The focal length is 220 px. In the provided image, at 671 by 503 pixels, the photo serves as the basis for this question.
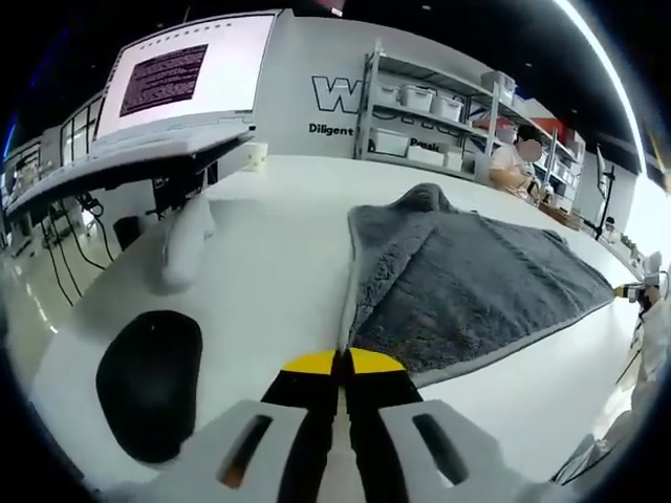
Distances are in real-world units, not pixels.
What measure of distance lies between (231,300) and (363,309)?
0.100 m

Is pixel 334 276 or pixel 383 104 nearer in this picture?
pixel 334 276

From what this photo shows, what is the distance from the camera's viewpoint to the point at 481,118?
7.305 feet

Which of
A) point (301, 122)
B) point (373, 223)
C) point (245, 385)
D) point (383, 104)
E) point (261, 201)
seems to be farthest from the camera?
point (301, 122)

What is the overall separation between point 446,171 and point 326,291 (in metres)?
2.666

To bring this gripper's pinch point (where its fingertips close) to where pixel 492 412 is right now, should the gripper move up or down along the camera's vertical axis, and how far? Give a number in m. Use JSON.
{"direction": "down", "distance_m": 0.050}

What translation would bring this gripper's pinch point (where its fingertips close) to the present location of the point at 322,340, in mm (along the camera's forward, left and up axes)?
(10, 9, -7)

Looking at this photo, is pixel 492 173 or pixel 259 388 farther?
pixel 492 173

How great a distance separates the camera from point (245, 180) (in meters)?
0.482

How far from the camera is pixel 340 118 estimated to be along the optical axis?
2355 mm

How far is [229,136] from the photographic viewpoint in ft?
0.487

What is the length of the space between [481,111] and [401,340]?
3.661 m

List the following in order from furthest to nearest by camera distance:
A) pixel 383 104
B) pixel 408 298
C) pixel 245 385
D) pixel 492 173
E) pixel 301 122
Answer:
pixel 301 122
pixel 383 104
pixel 492 173
pixel 408 298
pixel 245 385

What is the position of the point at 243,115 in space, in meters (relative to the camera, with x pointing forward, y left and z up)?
(0.254, 0.139, 0.196)

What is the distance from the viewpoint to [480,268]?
8.50 inches

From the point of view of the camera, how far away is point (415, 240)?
244 millimetres

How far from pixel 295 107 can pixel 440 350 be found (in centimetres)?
281.5

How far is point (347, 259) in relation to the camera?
22.4 cm

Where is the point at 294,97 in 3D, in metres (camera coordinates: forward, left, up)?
(2.148, 0.548, 1.834)

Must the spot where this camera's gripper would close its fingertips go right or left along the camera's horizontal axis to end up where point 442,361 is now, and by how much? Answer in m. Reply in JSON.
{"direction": "right", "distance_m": 0.067}

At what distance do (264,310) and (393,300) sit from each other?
0.316 feet

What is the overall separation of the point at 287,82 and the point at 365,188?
2497 mm

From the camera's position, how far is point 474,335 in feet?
0.440

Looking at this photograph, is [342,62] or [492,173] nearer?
[492,173]

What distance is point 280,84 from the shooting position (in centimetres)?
201.9

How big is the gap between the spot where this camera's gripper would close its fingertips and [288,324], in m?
0.037

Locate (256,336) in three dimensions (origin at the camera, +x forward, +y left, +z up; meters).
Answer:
(0.129, 0.054, -0.056)
